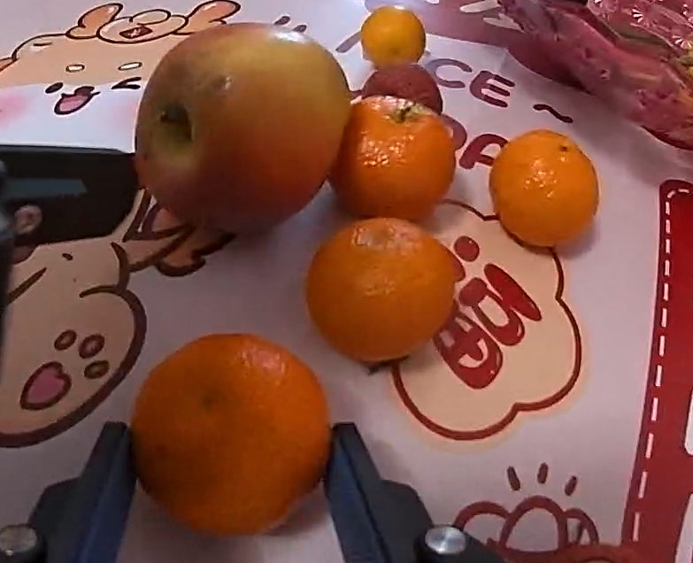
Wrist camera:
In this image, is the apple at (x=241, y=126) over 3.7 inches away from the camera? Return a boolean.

True

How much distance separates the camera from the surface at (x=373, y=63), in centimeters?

It's about 24.6 centimeters away.

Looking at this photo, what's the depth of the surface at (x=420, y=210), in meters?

That's 0.174 meters.

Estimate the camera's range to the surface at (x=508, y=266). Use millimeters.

I'd estimate 182 millimeters.

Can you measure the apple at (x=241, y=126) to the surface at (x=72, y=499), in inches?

Straight line: 3.8 inches.

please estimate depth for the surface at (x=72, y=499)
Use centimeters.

Somewhere near 8.1 centimeters.

